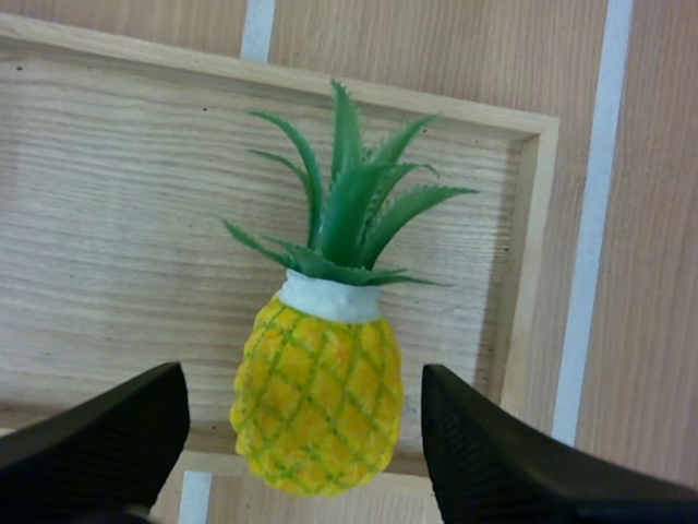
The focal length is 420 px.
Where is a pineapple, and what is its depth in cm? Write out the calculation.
Pixel: (319, 381)
Edges: (263, 478), (365, 148)
Apparent size = √((365 − 263)² + (478 − 148)²) = 345 px
Physical size ≈ 10.7 cm
Distance from the camera = focal length × physical size ÷ apparent size = 420 × 10.7 ÷ 345 = 13.0 cm
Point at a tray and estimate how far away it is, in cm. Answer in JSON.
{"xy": [127, 135], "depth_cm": 17.3}
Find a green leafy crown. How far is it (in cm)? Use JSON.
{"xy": [354, 221], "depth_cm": 12.6}
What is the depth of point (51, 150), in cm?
17.1
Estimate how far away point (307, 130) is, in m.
0.177
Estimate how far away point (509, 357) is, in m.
0.170
